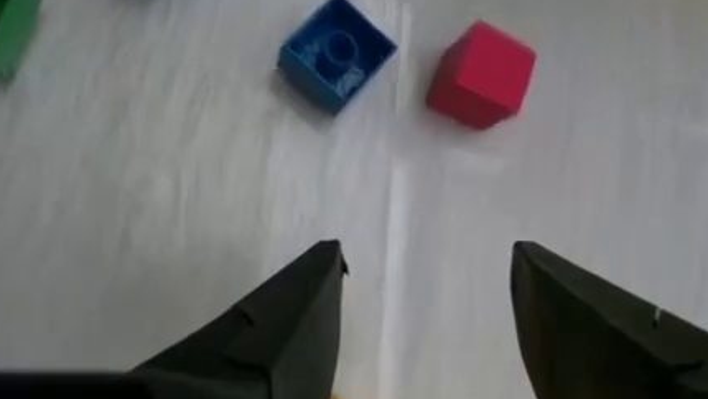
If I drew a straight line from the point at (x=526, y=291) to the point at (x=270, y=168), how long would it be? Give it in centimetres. About 13.5 cm
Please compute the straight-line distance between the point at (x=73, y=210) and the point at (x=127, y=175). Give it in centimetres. About 2.2 cm
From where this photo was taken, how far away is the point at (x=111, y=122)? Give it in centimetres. About 20.0 cm
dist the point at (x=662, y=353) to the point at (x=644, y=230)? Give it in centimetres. About 22.0 cm
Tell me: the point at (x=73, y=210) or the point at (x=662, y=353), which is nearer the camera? The point at (x=662, y=353)
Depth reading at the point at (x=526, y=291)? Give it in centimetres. About 9.9 cm
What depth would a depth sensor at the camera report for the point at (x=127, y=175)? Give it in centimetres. About 19.9 cm
